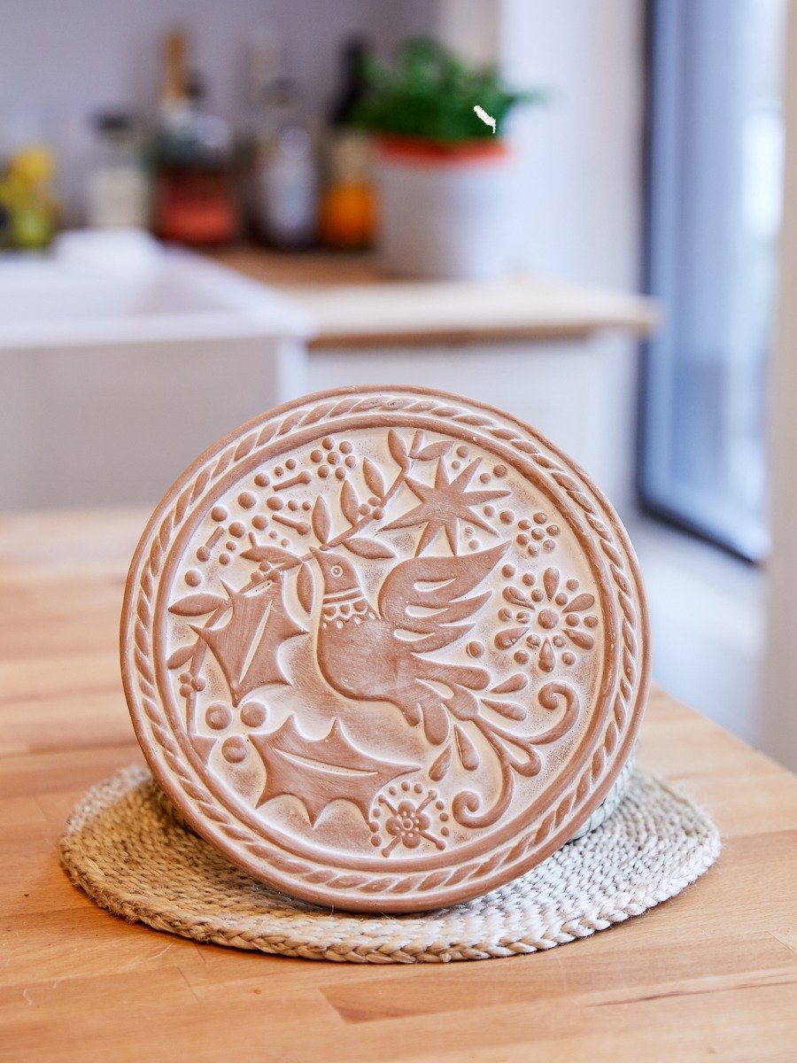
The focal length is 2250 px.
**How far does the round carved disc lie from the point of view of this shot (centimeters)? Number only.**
88.7

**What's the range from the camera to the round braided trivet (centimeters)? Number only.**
86.3

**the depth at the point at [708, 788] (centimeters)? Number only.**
95.3

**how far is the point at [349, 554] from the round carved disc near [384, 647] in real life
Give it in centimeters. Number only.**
4.0

